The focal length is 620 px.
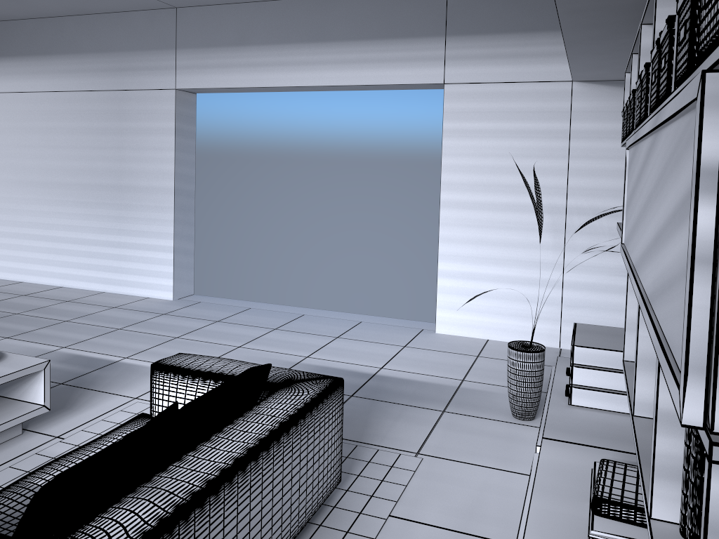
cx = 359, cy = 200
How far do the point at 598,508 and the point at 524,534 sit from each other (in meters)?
0.23

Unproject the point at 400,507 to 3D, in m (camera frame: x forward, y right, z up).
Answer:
(2.70, 0.18, -1.34)

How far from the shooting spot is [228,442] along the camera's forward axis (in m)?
2.08

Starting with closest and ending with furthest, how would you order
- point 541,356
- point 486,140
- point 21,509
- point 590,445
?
point 21,509, point 590,445, point 541,356, point 486,140

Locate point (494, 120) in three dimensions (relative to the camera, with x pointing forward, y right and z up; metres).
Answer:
(5.29, 1.16, 0.69)

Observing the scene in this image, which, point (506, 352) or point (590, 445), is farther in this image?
point (506, 352)

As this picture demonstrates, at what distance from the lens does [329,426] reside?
8.50ft

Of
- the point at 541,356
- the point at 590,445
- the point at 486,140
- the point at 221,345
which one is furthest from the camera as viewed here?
the point at 486,140

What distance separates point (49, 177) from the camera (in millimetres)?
7086

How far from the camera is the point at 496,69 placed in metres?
5.27

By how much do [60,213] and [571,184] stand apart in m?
5.52

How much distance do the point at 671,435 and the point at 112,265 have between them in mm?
6528

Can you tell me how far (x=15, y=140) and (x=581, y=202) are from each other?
6.27 meters

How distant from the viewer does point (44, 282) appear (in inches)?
283

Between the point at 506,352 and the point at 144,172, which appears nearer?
the point at 506,352

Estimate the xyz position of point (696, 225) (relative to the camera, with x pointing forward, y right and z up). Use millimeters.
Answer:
(688, 374, -28)

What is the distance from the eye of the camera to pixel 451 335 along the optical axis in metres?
5.48

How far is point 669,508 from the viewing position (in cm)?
121

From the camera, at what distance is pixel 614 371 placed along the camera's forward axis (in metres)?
2.65

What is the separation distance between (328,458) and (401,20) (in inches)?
158

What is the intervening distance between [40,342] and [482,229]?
3740 mm

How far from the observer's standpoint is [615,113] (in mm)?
4957

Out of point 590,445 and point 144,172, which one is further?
point 144,172
